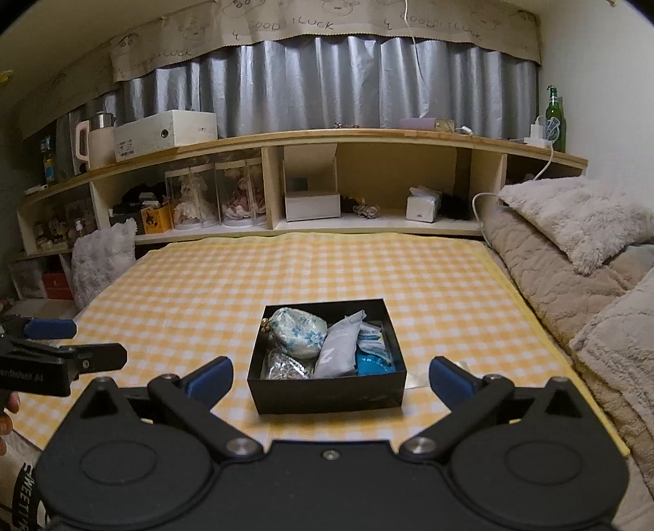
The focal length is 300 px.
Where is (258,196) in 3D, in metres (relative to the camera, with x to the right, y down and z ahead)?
(-0.237, -0.275, 0.911)

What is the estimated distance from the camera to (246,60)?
879mm

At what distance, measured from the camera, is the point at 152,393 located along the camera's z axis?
2.91 inches

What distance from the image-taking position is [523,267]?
59.4cm

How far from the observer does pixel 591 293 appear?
42.7 centimetres

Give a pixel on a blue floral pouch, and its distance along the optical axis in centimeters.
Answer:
[296, 333], 43.3 centimeters

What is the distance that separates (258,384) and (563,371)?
485 millimetres

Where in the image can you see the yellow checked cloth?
[229,294]

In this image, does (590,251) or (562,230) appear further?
(562,230)

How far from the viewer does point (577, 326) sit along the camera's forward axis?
1.323 feet

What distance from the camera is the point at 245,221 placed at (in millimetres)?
938

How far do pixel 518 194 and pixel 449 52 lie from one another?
2.249ft

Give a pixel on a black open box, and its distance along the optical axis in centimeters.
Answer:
(327, 394), 36.2 centimeters

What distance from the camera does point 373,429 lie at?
34.9 cm

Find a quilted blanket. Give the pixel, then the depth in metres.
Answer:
[545,272], 0.540 metres

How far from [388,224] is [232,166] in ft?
1.684

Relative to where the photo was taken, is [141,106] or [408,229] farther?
[141,106]

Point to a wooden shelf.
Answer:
[395,173]

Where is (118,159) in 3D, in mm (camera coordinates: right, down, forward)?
(-716, -413, 759)

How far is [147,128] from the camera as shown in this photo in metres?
0.710

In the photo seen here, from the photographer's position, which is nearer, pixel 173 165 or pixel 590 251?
pixel 590 251

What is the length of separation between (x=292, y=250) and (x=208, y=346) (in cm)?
37.5
